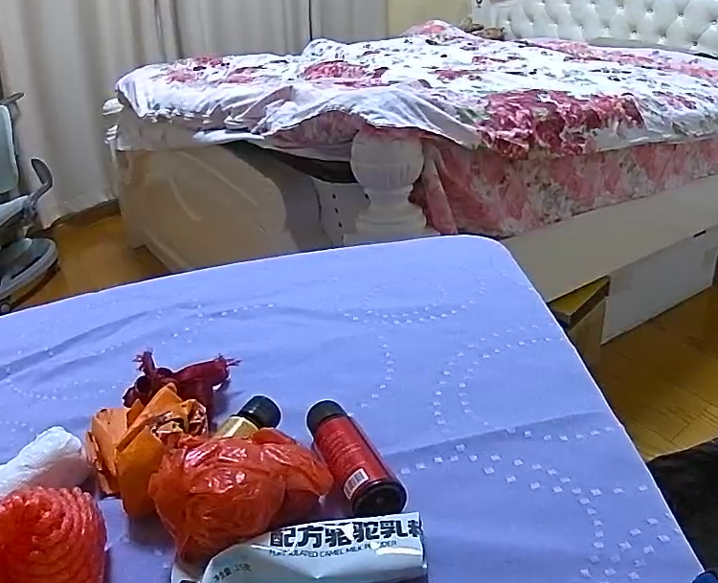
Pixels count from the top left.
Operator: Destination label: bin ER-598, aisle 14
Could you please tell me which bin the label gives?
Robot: The label gives bin ER-598.
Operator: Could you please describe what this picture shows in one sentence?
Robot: A bedroom with a floral-covered bed stands behind a table with a bluish-purple cover, on which small bottles, a packet and crumpled colourful items are gathered.
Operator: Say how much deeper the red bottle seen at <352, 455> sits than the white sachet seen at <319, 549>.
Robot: 42 mm more distance.
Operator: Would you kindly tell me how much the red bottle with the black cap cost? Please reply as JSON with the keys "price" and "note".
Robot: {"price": null, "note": "The price can't be told from the photo."}
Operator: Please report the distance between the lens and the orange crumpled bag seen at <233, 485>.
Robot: The camera is 195 mm from the orange crumpled bag seen at <233, 485>.
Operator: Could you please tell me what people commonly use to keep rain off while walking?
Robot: An umbrella or a raincoat
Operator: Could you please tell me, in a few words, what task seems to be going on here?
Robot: Possibly sorting or tidying tabletop items
